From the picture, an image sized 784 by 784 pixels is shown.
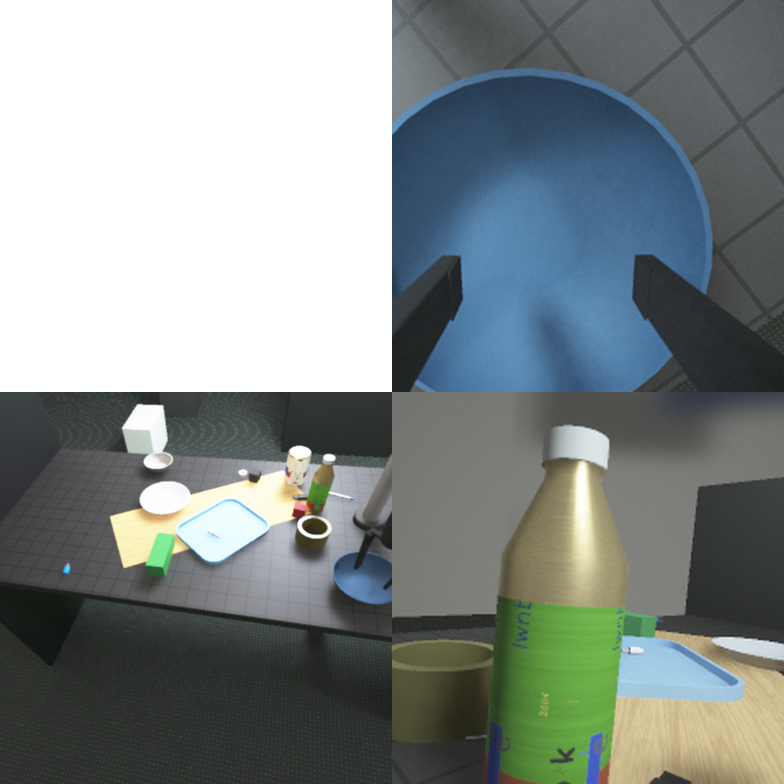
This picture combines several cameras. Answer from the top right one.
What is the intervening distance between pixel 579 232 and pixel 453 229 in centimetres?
7.5

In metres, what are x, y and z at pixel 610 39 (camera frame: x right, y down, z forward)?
(0.012, -0.086, 0.176)

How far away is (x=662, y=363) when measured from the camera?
0.163 metres

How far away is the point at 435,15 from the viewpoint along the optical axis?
0.159 meters

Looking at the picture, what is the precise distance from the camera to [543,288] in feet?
0.626

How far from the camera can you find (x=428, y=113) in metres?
0.131

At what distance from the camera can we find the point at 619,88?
0.182 meters

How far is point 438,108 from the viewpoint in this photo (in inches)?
5.25

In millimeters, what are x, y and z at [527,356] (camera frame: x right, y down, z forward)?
(-35, 94, 180)

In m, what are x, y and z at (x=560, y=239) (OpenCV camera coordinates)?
(-0.017, 0.026, 0.187)

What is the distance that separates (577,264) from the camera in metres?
0.191

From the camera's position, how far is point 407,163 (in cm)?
14.4

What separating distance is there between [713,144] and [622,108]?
3.08 inches

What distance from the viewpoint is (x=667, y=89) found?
186mm
